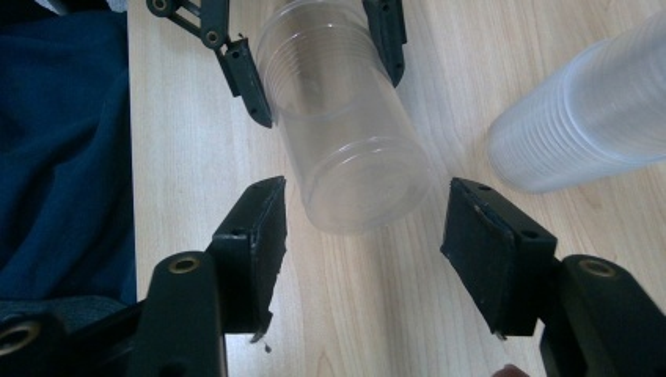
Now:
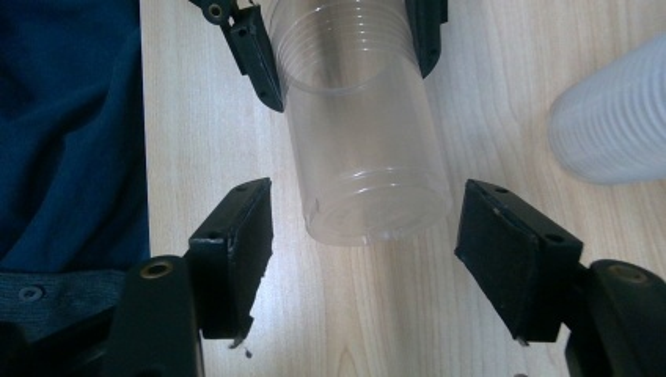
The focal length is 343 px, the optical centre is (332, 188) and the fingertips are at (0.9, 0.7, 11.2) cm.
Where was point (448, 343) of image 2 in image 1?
[415, 342]
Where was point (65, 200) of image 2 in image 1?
[53, 227]
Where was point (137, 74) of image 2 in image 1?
[125, 110]
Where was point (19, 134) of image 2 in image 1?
[11, 165]
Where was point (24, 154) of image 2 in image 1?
[15, 185]
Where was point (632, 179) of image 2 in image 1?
[558, 187]
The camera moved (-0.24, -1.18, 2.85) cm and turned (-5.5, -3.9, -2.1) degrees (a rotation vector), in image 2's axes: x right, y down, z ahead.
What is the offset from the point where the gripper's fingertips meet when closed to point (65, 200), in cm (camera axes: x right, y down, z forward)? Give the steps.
In image 1: (53, 227)
Lens distortion: small
With the camera's turn undone = (53, 227) rotated by (5.5, 3.9, 2.1) degrees = (90, 184)
Disparity in x = 90 − 65 = 25 px
Pixels from centre = 90 − 332 = -242 px
Depth = (focal length × move right − pixels from centre × move ahead) / disparity = (343 × (-0.24) − (-242) × 2.85) / 25 = (-82.32 − (-689.7)) / 25 = 607.38 / 25 = 24.3 cm
Right of the camera ≈ -19.2 cm
Down from the camera ≈ 0.9 cm
From the fingertips = (right, down, depth) − fingertips = (-19.2, 0.9, 24.3) − (0.9, 0.7, 11.2) = (-20.1, 0.2, 13.1) cm
Would the fingertips close on that exact spot? no
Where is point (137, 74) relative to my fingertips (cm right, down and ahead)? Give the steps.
In image 1: (125, 110)
Lens distortion: small
With the camera's turn undone = (125, 110) rotated by (5.5, 3.9, 2.1) degrees = (154, 71)
Disparity in x = 154 − 137 = 17 px
Pixels from centre = 154 − 332 = -178 px
Depth = (focal length × move right − pixels from centre × move ahead) / disparity = (343 × (-0.24) − (-178) × 2.85) / 17 = (-82.32 − (-507.3)) / 17 = 424.98 / 17 = 25.0 cm
Right of the camera ≈ -14.4 cm
Down from the camera ≈ -8.4 cm
From the fingertips = (right, down, depth) − fingertips = (-14.4, -8.4, 25.0) − (0.9, 0.7, 11.2) = (-15.3, -9.1, 13.8) cm
Would the fingertips close on that exact spot? no
